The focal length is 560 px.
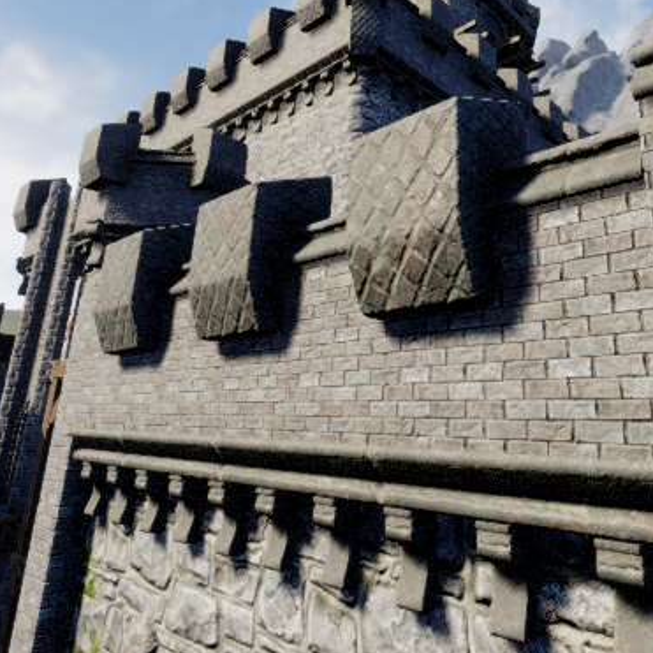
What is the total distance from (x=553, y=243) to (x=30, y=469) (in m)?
18.4

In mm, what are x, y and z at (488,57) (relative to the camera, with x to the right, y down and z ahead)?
(6471, -10806, 20699)

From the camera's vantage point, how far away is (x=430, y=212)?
4.67 m

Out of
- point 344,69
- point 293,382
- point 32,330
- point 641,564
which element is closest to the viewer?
point 641,564

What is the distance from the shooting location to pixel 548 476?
13.6ft

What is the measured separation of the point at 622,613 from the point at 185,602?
6.00m

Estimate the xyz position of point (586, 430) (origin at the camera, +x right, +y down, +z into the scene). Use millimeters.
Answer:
(1874, 736, 3963)

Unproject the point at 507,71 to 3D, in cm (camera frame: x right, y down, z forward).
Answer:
(794, -1121, 2265)

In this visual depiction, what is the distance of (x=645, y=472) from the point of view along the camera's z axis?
3.59 metres

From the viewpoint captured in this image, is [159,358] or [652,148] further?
[159,358]

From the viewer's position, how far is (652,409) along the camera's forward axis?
11.9 feet

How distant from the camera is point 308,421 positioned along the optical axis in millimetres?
6267

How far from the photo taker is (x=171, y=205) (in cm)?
1828

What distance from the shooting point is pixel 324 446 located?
5.94 metres

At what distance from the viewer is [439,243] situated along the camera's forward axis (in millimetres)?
4639

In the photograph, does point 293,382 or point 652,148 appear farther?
point 293,382

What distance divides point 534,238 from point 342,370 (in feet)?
8.08

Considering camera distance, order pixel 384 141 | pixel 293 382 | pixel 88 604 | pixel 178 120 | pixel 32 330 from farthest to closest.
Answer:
1. pixel 178 120
2. pixel 32 330
3. pixel 88 604
4. pixel 293 382
5. pixel 384 141

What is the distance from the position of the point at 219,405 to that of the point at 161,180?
12.9 meters

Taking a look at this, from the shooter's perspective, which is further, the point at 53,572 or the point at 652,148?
the point at 53,572

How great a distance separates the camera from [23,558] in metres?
14.4

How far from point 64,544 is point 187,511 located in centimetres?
360

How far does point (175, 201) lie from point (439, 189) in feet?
49.4
